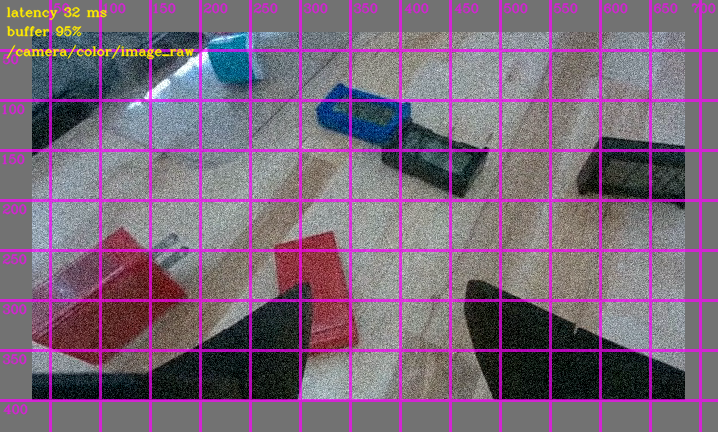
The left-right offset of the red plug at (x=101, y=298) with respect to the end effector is 13.0 cm to the left.
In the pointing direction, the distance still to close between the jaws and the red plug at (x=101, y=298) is 5.2 cm.
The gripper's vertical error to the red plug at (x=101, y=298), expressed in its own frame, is 3.1 cm down.
